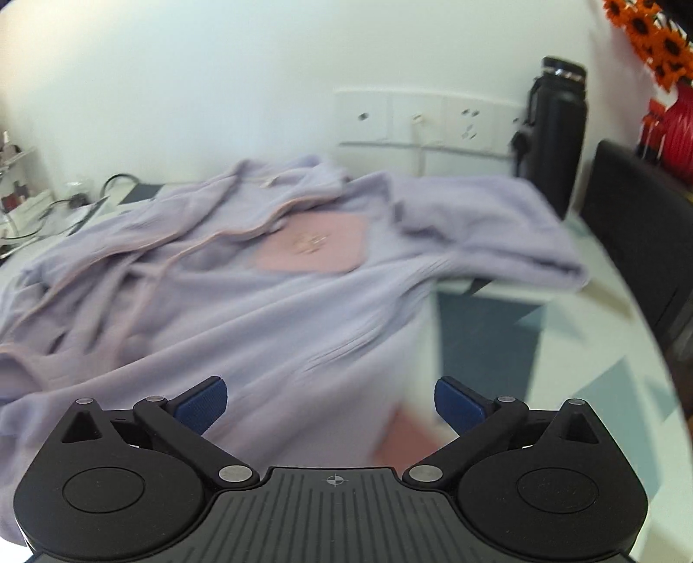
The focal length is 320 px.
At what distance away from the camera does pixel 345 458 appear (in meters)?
0.196

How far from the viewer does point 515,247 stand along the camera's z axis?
30.6 cm

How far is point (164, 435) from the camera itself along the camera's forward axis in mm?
66

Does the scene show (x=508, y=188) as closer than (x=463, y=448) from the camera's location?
No

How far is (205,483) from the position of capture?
0.056 m

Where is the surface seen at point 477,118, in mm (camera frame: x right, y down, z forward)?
(230, -283, 415)

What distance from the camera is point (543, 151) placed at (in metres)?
0.364

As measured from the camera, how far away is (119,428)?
0.235ft

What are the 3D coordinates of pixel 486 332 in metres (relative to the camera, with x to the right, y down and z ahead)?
(0.139, 0.031, 0.265)

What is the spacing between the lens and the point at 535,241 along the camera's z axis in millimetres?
312

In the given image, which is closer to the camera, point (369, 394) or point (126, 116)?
point (369, 394)

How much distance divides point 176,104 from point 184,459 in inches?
26.77

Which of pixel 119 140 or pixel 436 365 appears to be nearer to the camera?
pixel 436 365

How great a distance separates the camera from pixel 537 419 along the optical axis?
0.244 ft

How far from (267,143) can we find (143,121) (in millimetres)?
310

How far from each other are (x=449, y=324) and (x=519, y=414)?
210 mm

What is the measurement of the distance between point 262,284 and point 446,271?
183 mm

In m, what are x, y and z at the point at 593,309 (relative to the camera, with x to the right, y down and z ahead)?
(0.288, 0.012, 0.270)

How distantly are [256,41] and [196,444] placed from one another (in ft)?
1.956

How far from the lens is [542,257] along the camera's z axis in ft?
0.986

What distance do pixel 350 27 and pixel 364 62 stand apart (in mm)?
67

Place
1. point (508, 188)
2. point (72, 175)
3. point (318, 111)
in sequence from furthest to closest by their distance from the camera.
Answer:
point (72, 175), point (318, 111), point (508, 188)

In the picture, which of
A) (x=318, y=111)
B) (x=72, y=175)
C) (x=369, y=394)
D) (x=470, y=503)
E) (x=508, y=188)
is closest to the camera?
(x=470, y=503)
